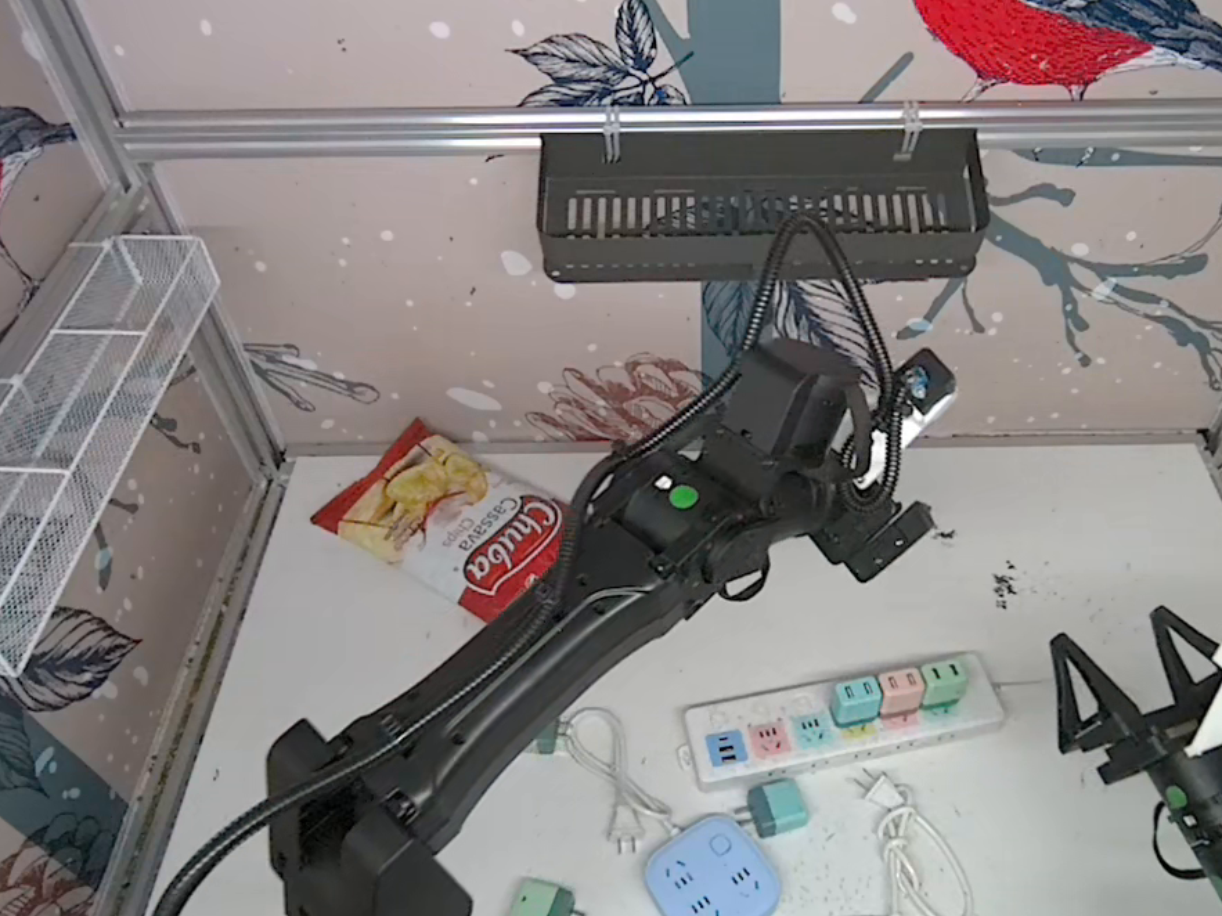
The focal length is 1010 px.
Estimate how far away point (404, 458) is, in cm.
116.2
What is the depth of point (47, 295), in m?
0.86
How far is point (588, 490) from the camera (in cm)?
55.7
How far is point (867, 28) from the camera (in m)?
0.91
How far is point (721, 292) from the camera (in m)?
1.12
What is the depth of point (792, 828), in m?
0.92
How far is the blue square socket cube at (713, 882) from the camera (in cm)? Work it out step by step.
Actual span: about 10.5 cm
Endpoints: (659, 911), (767, 852)
Span in the image = sqrt((767 - 659)^2 + (911 - 852)^2) = 123 px
Distance from the camera = focal length * actual span / span in the image = 1010 * 10.5 / 123 = 86.2 cm
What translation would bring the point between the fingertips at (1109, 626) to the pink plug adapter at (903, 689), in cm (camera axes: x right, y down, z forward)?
-10.6, 7.9, 20.9
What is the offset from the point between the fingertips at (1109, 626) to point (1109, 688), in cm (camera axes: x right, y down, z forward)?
-2.8, 3.4, -6.9
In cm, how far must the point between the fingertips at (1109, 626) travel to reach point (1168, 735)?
10.4
